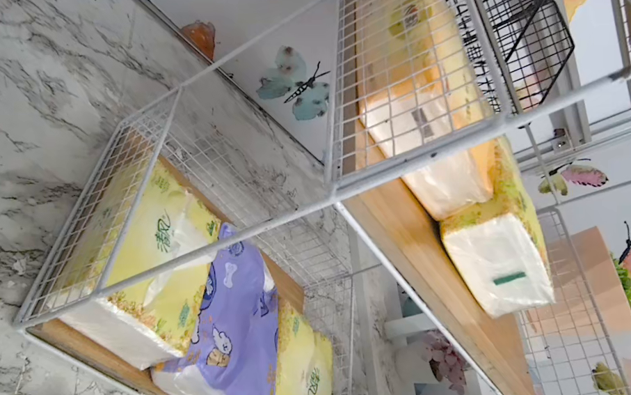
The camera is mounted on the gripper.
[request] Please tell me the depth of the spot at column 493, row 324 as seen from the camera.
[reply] 34.8 centimetres
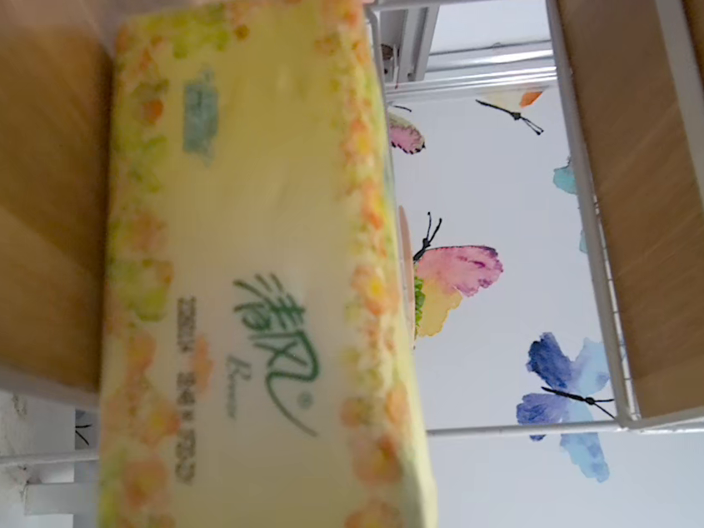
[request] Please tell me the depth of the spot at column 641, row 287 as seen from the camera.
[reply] 22.6 centimetres
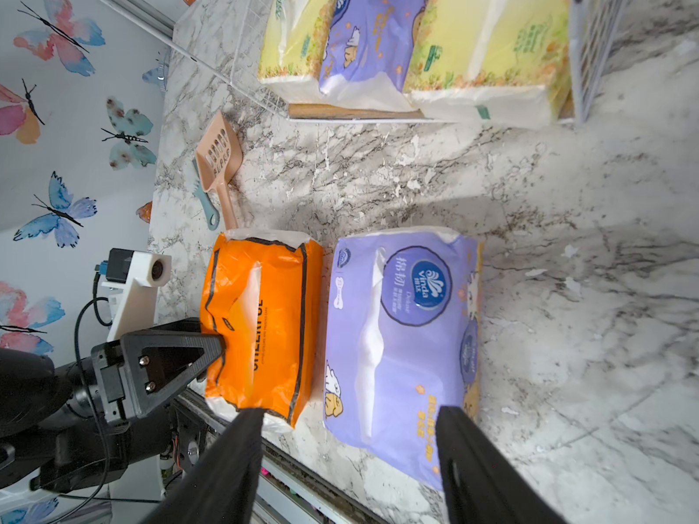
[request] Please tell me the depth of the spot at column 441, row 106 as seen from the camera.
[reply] 19.8 centimetres
